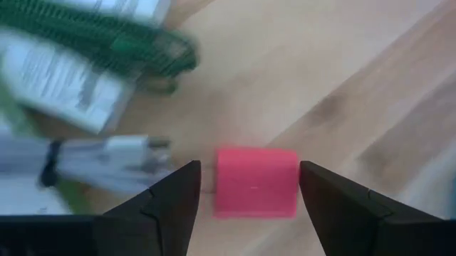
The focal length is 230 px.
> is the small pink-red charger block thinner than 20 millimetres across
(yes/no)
No.
